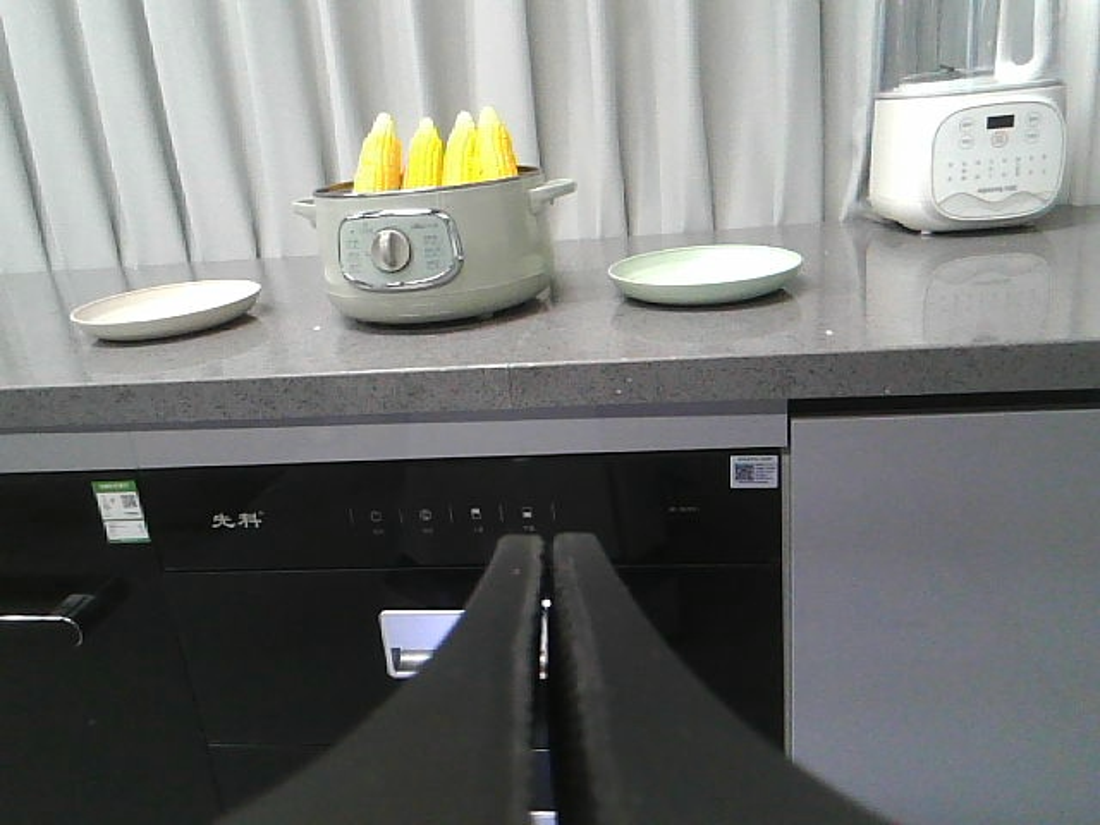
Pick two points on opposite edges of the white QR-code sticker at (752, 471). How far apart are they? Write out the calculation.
True size ~ 4.0 cm
Opposite edges: (731, 471), (777, 471)
Size in pixels = 777 - 731 = 46 px
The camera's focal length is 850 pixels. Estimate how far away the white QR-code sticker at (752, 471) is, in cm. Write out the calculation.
Depth = focal length * true size / size in pixels = 850 * 4.0 / 46 = 73.9 cm
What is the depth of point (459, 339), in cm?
82.6
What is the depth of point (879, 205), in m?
1.168
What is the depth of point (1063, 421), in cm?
66.0
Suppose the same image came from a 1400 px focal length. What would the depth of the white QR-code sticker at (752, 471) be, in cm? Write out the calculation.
Depth = focal length * true size / size in pixels = 1400 * 4.0 / 46 = 121.7 cm
